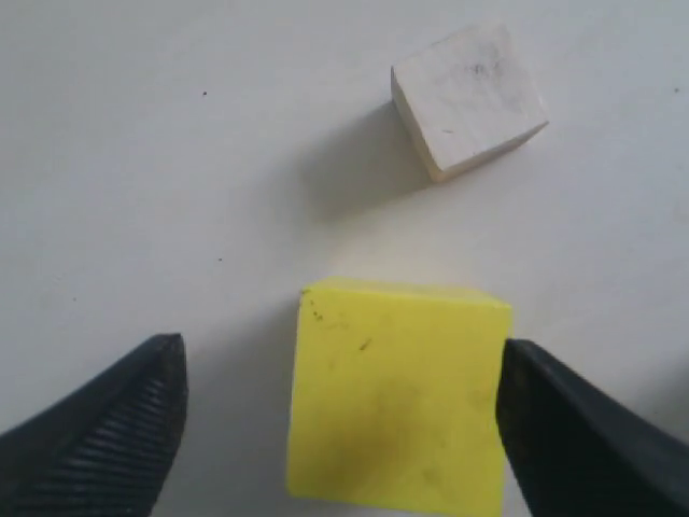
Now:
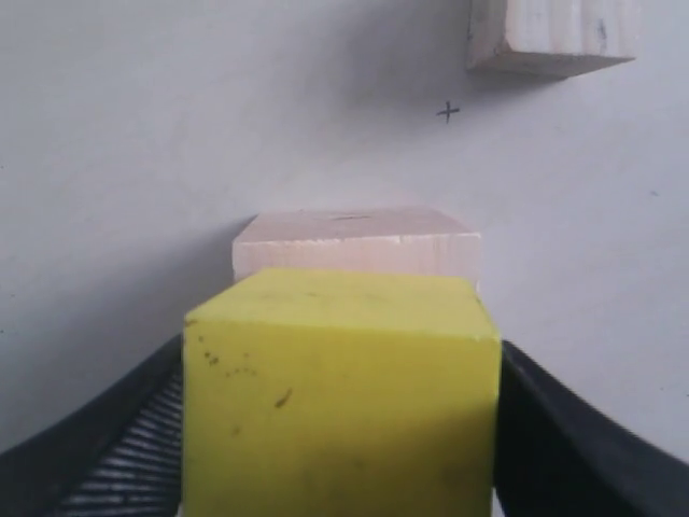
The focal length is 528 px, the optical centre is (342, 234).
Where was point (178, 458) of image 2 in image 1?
on the gripper
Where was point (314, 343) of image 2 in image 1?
moved
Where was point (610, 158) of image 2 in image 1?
out of view
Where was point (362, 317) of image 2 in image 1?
moved
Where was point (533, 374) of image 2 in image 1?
on the gripper
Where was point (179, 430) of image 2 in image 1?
on the gripper
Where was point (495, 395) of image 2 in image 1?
on the gripper
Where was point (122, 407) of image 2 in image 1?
on the gripper
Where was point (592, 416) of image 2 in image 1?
on the gripper
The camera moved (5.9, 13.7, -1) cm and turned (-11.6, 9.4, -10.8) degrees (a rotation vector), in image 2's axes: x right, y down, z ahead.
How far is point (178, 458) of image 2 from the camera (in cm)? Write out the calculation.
Same point in image 1: it moves with the camera, so can't triangulate
Depth ~ 9.4 cm
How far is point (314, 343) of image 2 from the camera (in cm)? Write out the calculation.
Same point in image 1: it moved, so can't triangulate
Depth ~ 9.1 cm
